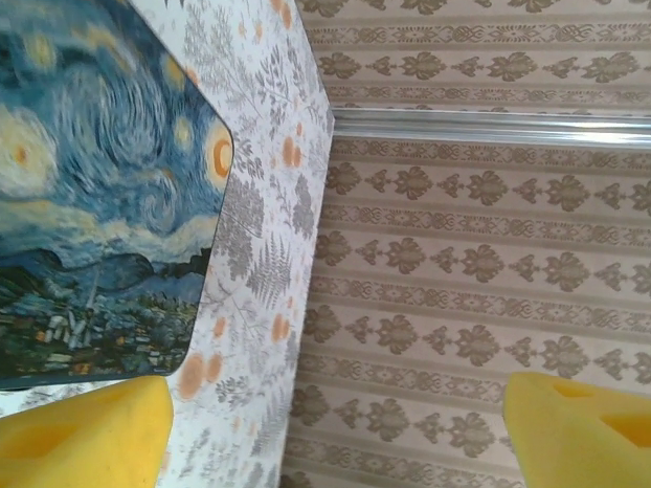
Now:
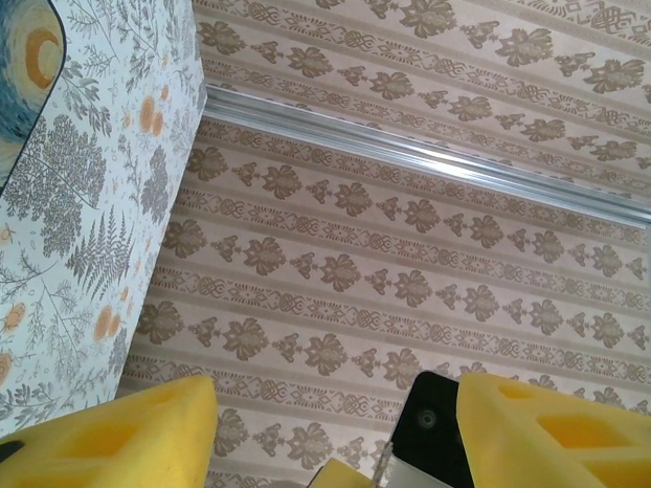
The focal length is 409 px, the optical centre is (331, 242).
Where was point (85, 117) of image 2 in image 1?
[245, 170]
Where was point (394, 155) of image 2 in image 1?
[526, 135]
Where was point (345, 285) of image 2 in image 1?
[489, 275]
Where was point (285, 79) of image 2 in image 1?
[401, 86]
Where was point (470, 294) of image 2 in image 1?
[639, 272]
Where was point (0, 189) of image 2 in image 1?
[210, 248]
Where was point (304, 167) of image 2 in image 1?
[432, 165]
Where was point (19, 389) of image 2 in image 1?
[228, 380]
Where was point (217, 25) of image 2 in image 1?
[333, 56]
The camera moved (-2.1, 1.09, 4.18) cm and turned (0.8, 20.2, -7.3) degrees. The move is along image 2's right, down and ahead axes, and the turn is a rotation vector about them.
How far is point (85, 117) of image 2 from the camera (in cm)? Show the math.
In image 1: (245, 170)
Lens distortion: small
Without the rotation = (245, 170) rotated by (-0.8, -20.2, 7.3) degrees = (88, 144)
Shift in y = 144 − 117 = 27 px
Pixels from centre = 144 − 242 = -98 px
Depth = (focal length × move down − pixels from centre × move ahead) / shift = (409 × 1.09 − (-98) × 4.18) / 27 = (445.81 − (-409.64)) / 27 = 855.45 / 27 = 31.7 cm
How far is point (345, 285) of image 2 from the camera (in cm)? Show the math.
In image 1: (489, 275)
Lens distortion: small
Without the rotation = (489, 275) rotated by (-0.8, -20.2, 7.3) degrees = (333, 288)
Shift in x = 333 − 345 = -12 px
Pixels from centre = 333 − 331 = 2 px
Depth = (focal length × move right − pixels from centre × move ahead) / shift = (409 × (-2.1) − 2 × 4.18) / (-12) = (-858.9 − 8.36) / (-12) = -867.26 / (-12) = 72.3 cm
